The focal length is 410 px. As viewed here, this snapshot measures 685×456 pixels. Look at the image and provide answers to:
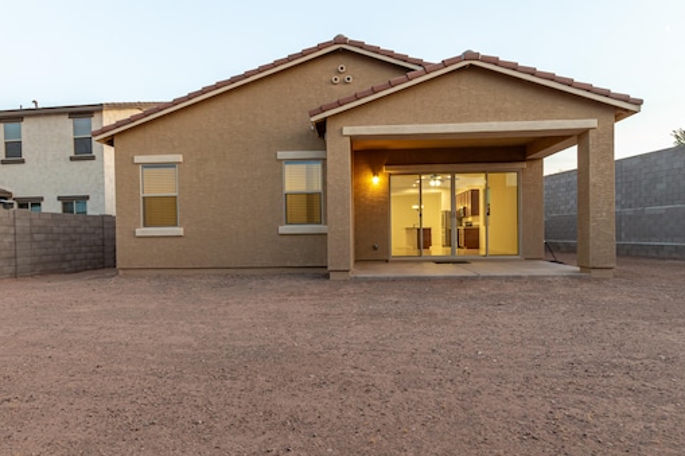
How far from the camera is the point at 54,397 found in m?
2.97

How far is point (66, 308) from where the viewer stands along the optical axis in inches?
251

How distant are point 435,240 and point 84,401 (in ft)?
35.9

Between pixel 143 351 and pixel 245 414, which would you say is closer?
pixel 245 414

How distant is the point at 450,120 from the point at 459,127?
242 millimetres

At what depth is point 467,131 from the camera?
8636 millimetres

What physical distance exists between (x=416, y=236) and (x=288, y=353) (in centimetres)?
927

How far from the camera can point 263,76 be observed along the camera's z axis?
416 inches

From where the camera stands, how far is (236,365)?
366 centimetres

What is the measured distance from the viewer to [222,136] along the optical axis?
10.6 m

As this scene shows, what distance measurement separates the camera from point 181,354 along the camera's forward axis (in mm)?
3993

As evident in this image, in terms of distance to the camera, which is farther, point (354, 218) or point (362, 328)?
point (354, 218)

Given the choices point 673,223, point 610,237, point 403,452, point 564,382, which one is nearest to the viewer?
point 403,452

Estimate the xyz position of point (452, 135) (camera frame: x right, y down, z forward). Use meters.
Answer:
(2.33, -1.97, 8.80)

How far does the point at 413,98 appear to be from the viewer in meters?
8.69

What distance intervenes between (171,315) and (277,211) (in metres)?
5.04

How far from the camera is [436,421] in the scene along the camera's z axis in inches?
101

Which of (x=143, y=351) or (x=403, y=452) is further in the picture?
(x=143, y=351)

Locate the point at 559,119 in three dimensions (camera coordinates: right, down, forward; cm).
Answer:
(445, -224, 857)

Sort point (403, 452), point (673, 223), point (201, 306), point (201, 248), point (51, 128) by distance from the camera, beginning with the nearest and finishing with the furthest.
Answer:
1. point (403, 452)
2. point (201, 306)
3. point (201, 248)
4. point (673, 223)
5. point (51, 128)

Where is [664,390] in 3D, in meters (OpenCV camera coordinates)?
(2.36, 1.19, 3.04)

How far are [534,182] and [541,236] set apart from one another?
5.26 feet

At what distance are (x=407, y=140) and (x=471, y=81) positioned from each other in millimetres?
1861
